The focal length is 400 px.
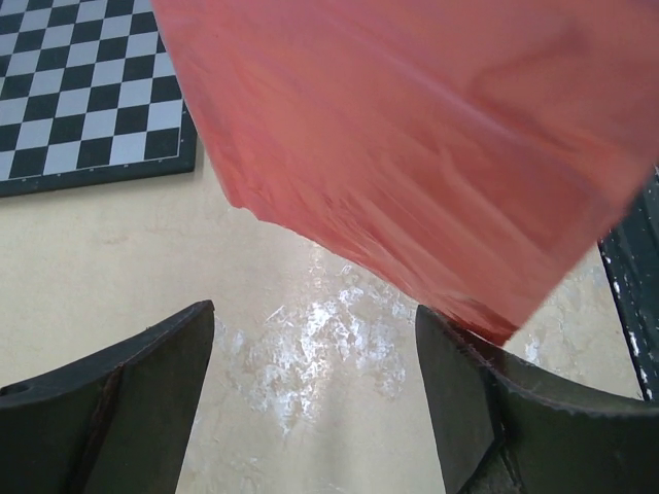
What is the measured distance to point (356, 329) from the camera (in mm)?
334

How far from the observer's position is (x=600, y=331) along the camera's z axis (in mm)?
314

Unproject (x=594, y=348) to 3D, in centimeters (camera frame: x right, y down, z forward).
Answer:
(20.2, 7.7, 31.0)

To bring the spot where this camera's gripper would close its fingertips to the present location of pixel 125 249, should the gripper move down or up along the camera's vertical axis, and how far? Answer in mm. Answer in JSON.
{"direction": "up", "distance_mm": 25}

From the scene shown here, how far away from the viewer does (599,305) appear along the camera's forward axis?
322 millimetres

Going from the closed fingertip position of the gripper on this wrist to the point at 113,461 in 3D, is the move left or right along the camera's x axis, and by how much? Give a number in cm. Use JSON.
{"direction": "left", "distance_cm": 3.7}

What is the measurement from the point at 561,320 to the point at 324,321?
0.629 ft

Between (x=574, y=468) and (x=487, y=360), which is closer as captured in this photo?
(x=574, y=468)

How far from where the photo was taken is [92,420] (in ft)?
0.239

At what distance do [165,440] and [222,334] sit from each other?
244mm

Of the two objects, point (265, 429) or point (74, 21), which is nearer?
point (265, 429)

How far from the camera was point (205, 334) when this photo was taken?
0.459 ft

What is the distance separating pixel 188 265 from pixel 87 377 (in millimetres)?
303

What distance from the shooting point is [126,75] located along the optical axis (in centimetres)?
43.9

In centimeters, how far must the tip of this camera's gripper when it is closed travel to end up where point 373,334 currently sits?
19.2

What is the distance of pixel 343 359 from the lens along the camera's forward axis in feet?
1.068

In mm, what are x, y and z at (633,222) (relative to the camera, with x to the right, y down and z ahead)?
(255, -24, 340)

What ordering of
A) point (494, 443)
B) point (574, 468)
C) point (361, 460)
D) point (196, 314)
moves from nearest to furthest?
point (574, 468), point (494, 443), point (196, 314), point (361, 460)

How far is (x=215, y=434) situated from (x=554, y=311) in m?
0.289

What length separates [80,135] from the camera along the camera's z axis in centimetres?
41.4

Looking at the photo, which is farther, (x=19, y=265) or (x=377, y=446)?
(x=19, y=265)

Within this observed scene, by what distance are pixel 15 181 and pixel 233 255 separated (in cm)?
24.4

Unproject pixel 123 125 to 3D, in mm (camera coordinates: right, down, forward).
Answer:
(-222, -130, 414)

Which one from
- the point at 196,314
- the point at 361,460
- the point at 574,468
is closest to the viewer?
the point at 574,468

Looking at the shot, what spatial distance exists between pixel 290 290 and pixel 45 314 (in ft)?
0.756

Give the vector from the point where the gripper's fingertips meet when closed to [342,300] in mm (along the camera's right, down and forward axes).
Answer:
(14, 18, 196)

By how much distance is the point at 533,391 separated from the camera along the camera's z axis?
7.9 centimetres
